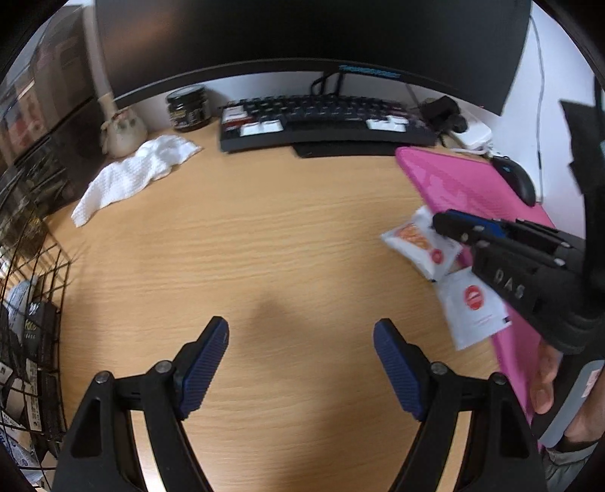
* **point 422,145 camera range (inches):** 11.2
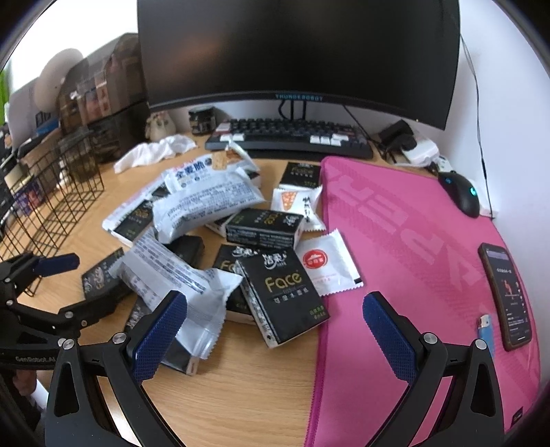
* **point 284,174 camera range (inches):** 10.3
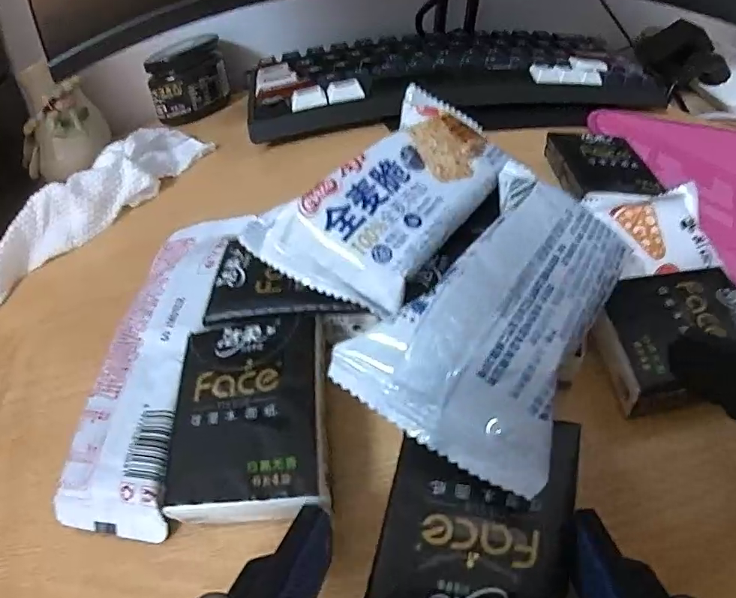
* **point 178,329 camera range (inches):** 6.5
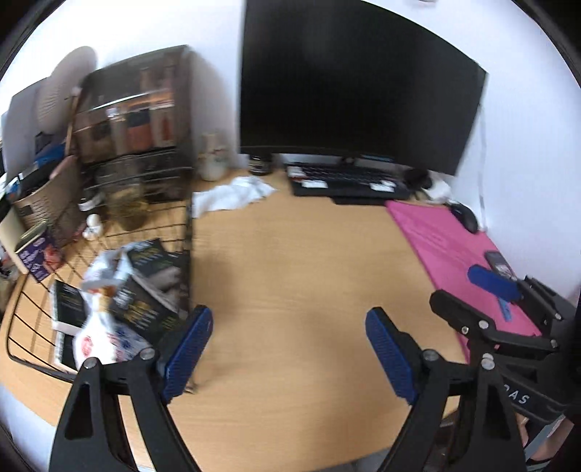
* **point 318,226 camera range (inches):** 15.0
